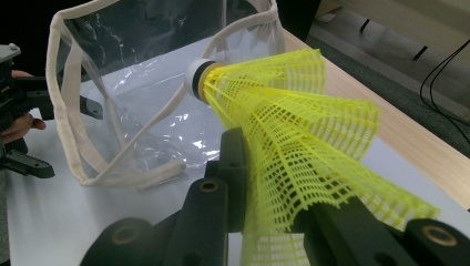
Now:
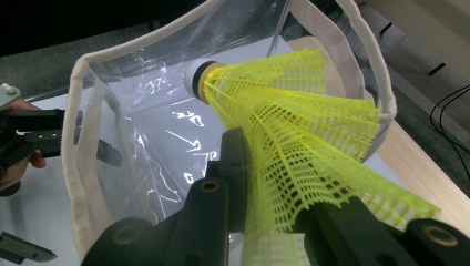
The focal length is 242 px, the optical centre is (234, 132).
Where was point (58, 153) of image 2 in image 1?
[54, 114]
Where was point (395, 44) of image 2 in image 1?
[376, 38]
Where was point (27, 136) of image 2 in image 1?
[28, 93]
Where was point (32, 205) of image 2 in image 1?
hidden
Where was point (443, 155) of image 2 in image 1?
[442, 131]
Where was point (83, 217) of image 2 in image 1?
[64, 119]
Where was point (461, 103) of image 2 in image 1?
[451, 80]
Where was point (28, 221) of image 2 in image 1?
[36, 179]
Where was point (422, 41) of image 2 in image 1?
[397, 28]
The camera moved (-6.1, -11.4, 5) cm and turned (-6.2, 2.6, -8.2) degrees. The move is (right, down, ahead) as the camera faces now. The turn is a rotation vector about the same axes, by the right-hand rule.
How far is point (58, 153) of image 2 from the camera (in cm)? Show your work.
Match in image 1: (54, 114)
Lens distortion: small
With the camera's turn undone = (54, 114) rotated by (6.2, -2.6, 8.2) degrees = (39, 58)
Disparity in y = 58 − 153 = -95 px
Pixels from centre = 58 − 132 = -74 px
Depth = (focal length × move down − pixels from centre × move ahead) / disparity = (242 × (-11.4) − (-74) × 5) / (-95) = (-2758.8 − (-370)) / (-95) = -2388.8 / (-95) = 25.1 cm
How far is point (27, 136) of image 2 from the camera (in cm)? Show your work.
Match in image 1: (28, 93)
Lens distortion: small
With the camera's turn undone = (28, 93) rotated by (6.2, -2.6, 8.2) degrees = (12, 31)
Disparity in y = 31 − 136 = -105 px
Pixels from centre = 31 − 132 = -101 px
Depth = (focal length × move down − pixels from centre × move ahead) / disparity = (242 × (-11.4) − (-101) × 5) / (-105) = (-2758.8 − (-505)) / (-105) = -2253.8 / (-105) = 21.5 cm
